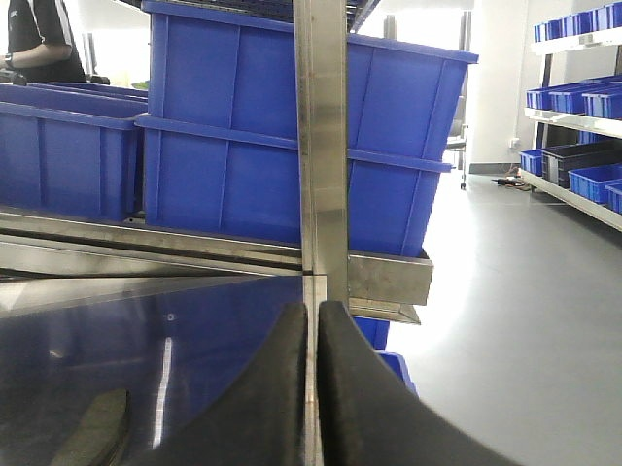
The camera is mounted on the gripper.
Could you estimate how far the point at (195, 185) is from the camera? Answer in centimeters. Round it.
Roughly 75 centimeters.

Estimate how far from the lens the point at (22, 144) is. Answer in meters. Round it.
I'd estimate 0.77 meters.

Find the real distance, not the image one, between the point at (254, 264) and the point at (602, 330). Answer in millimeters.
About 2107 millimeters.

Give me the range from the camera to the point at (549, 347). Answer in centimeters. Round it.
Around 212 centimeters.

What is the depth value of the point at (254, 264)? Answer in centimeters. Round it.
Looks like 71 centimeters.

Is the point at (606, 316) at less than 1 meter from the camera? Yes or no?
No

